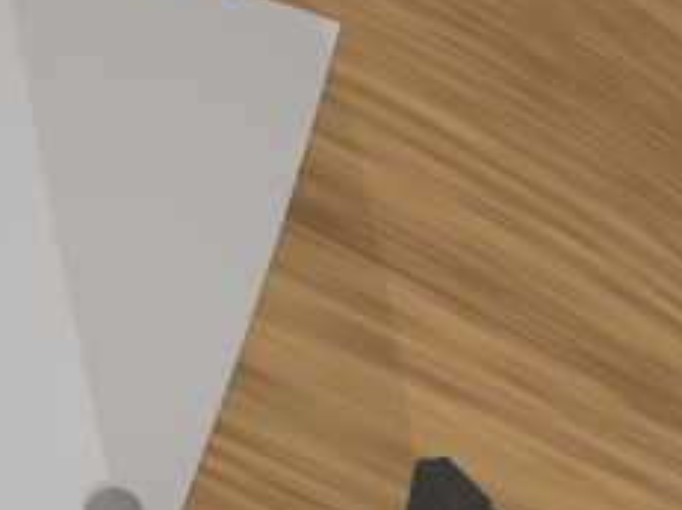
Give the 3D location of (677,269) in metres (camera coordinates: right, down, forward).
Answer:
(0.156, 0.006, 0.272)

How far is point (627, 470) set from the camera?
0.25 meters

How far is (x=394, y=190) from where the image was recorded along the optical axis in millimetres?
241

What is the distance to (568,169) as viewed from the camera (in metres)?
0.27

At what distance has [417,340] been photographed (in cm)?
23.2

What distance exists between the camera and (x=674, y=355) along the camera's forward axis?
0.26m

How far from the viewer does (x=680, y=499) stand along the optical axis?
0.25 m

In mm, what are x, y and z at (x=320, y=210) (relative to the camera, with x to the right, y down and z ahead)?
(-7, -16, 231)

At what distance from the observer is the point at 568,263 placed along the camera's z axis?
256 mm

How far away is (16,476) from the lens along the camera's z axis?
0.605 ft

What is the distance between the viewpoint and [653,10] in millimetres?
305
